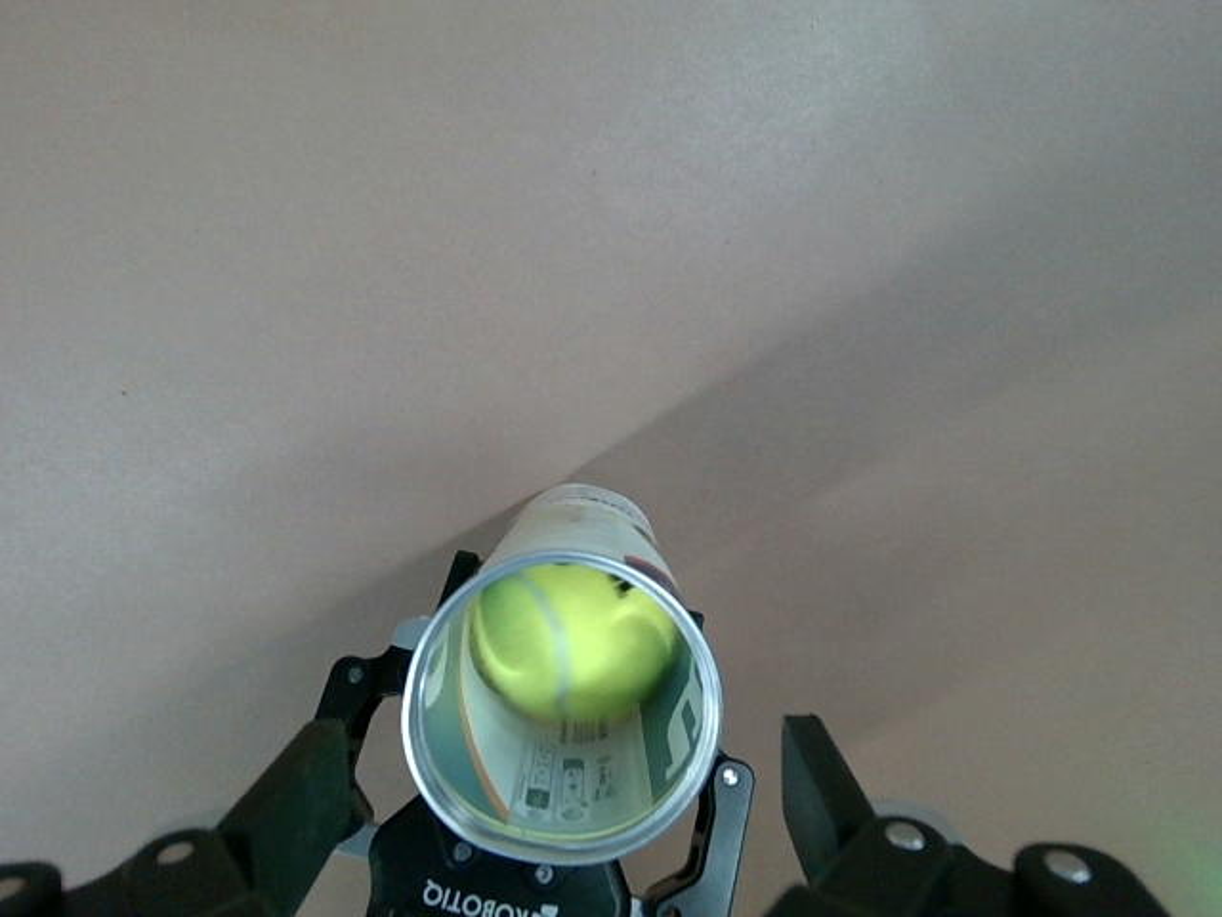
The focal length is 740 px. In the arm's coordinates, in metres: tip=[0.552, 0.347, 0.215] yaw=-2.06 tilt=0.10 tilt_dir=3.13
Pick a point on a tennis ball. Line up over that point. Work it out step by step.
Tennis ball: pixel (569, 640)
Where the gripper would land: (567, 638)
Offset right in the picture ≈ 0.000 m
Offset up in the picture ≈ -0.001 m
Picture right, in the arm's axes = (cos(yaw), sin(yaw)) = (cos(-2.06), sin(-2.06)) = (-0.470, -0.883)
Picture up, in the arm's axes = (-sin(yaw), cos(yaw)) = (0.883, -0.470)
Move = offset right · picture right + offset up · picture up = 0.000 · (-0.470, -0.883) + (-0.001) · (0.883, -0.470) = (-0.001, 0.000) m
Goal = tip + move = (0.552, 0.347) + (-0.001, 0.000) = (0.551, 0.347) m
Distance to move = √((-0.001)² + 0.000²) = 0.001 m
Lined up already (within 0.02 m)? 0.001 < 0.02, so yes
